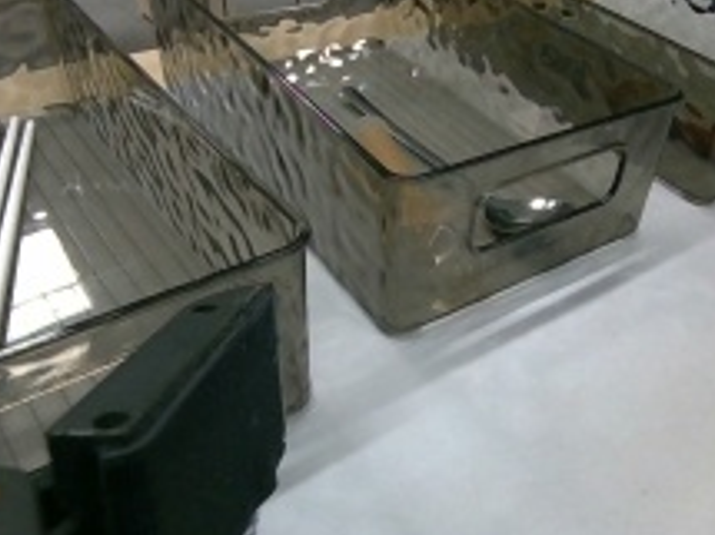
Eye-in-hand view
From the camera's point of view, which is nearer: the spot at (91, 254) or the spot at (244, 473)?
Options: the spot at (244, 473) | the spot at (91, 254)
the spot at (244, 473)
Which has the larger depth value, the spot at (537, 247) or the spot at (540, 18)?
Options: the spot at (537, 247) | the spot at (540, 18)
the spot at (540, 18)
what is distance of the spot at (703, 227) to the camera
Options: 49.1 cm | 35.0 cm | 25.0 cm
35.0 cm
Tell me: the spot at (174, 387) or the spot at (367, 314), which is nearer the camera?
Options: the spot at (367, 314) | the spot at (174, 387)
the spot at (174, 387)
